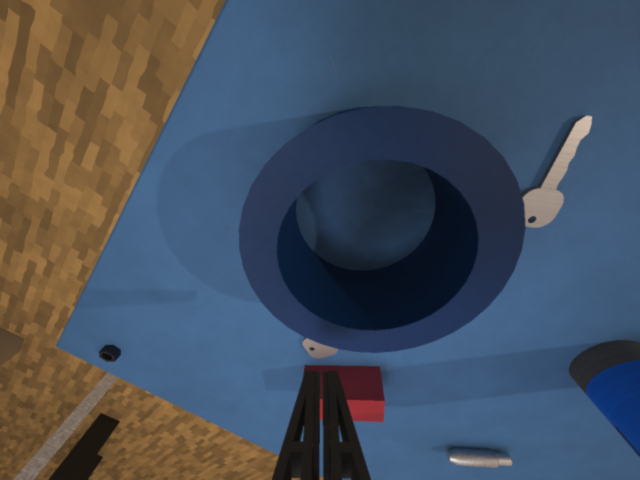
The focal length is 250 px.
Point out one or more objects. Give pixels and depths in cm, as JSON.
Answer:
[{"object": "block", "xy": [357, 390], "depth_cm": 18.3}, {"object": "plug", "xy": [478, 457], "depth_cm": 23.2}, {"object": "key", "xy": [546, 193], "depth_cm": 12.5}, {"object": "nut", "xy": [109, 353], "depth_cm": 20.6}]

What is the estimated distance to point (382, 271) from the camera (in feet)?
0.50

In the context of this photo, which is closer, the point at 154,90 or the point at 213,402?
the point at 213,402

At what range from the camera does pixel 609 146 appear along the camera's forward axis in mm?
116

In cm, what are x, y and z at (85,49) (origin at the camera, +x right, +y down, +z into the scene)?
(-61.2, -49.8, 65.9)

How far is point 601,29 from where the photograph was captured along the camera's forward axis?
0.321 feet

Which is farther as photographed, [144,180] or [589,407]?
[589,407]

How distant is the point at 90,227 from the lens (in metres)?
0.92

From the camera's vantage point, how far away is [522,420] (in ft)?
0.71

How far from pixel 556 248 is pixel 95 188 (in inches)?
44.89

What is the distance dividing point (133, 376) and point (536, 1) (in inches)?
14.10

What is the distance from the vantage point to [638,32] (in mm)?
97

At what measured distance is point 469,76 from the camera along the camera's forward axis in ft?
0.35

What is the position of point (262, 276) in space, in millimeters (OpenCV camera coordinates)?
(-24, 15, 106)

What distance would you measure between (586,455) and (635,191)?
26.6 centimetres

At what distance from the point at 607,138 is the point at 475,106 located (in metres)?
0.06

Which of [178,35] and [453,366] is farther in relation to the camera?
[178,35]

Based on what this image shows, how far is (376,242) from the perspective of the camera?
0.15m
